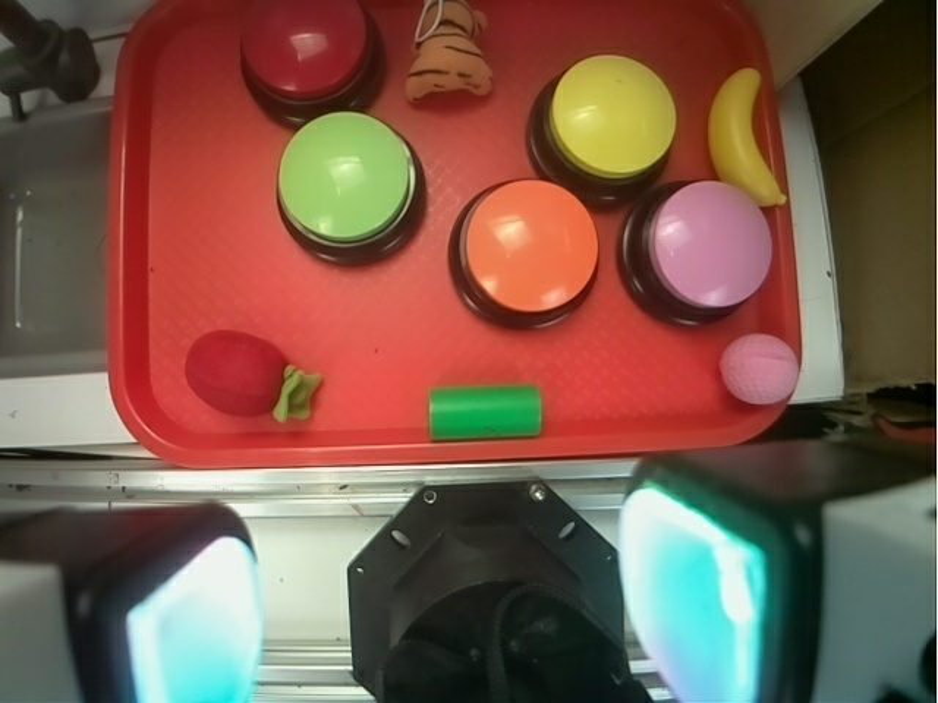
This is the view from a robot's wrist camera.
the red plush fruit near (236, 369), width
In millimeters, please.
About 42 mm, judging by the image.
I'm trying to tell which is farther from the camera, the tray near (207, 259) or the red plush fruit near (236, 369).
The tray is further.
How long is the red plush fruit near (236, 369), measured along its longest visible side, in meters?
I'd guess 0.067 m.
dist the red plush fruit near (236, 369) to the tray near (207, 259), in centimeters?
About 8.2 cm apart.
